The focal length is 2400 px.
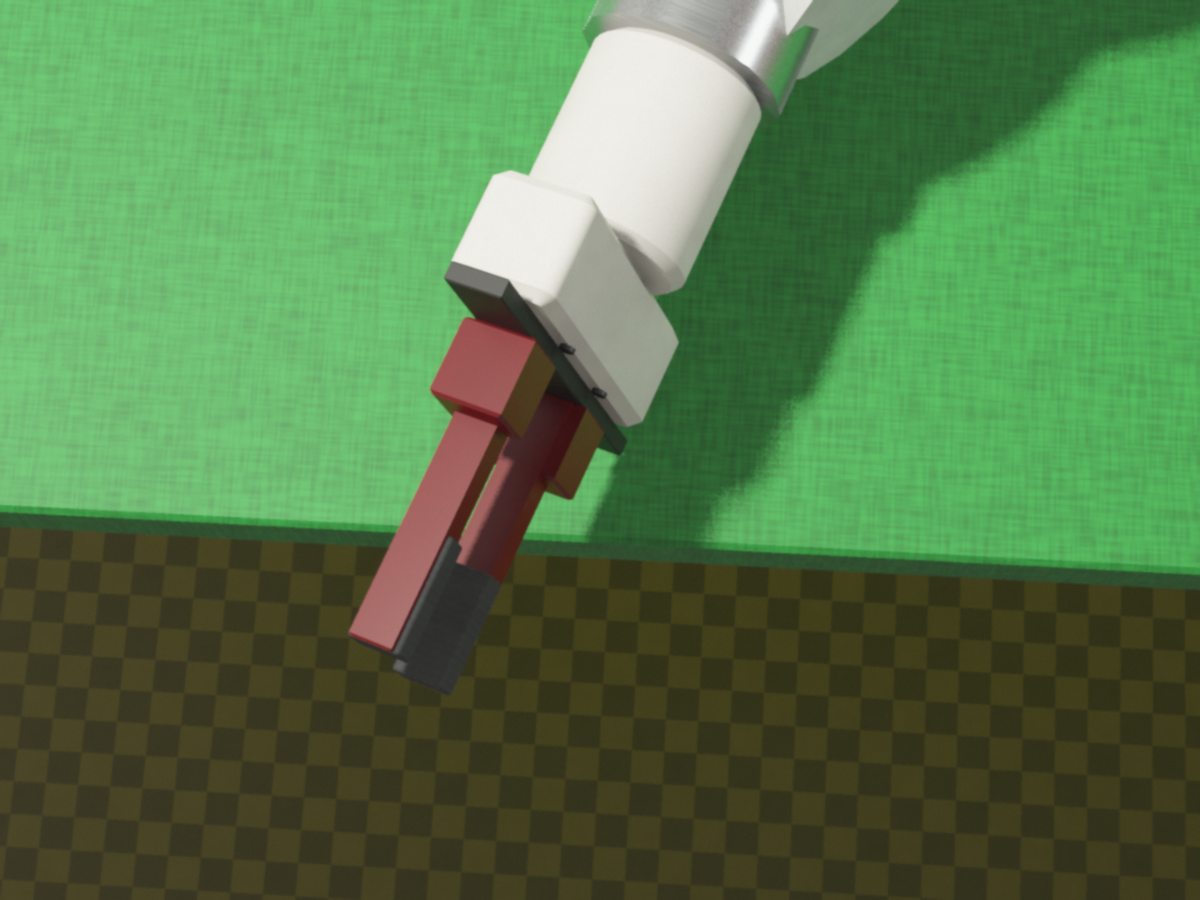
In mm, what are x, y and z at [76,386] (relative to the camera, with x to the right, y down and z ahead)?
(-174, -21, 797)

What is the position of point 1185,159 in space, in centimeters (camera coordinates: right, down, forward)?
(19.8, -9.8, 81.0)

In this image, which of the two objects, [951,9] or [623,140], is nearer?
[623,140]

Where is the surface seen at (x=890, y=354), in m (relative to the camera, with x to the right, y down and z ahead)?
(0.096, -0.032, 0.795)

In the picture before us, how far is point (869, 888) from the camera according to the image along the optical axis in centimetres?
167.0

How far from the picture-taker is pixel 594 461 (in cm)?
78.8

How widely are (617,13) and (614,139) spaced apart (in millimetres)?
40

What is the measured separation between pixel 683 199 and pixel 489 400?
0.086 metres

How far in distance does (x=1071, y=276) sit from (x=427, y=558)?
263mm

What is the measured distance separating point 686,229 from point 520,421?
77 millimetres

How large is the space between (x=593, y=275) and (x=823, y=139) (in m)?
0.171

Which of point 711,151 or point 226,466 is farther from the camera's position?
point 226,466

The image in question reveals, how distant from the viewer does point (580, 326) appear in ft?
2.214

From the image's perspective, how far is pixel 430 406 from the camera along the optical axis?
0.793m

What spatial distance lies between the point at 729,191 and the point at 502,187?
160 mm

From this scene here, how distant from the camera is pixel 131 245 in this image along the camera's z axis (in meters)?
0.808

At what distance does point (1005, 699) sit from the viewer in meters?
1.700

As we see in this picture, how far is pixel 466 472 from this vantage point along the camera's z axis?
0.668 meters

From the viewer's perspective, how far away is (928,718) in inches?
66.84

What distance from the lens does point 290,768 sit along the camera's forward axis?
1695mm

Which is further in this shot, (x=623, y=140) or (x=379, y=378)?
(x=379, y=378)
